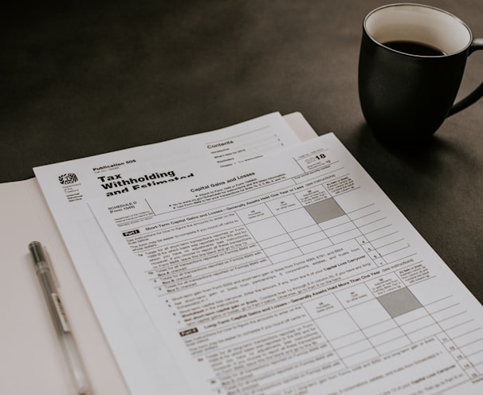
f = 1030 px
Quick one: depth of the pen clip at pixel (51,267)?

Somewhere near 69.3 centimetres.

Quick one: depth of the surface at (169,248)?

Somewhere near 70.6 centimetres.

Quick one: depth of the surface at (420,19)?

Somewhere near 80.1 centimetres.

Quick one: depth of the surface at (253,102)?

Somewhere near 86.3 centimetres.

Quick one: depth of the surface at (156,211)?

Somewhere near 73.5 centimetres.

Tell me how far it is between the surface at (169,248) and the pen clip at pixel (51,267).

Best guess: 8.0 centimetres.

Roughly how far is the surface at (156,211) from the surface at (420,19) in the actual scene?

Approximately 25.7 centimetres.

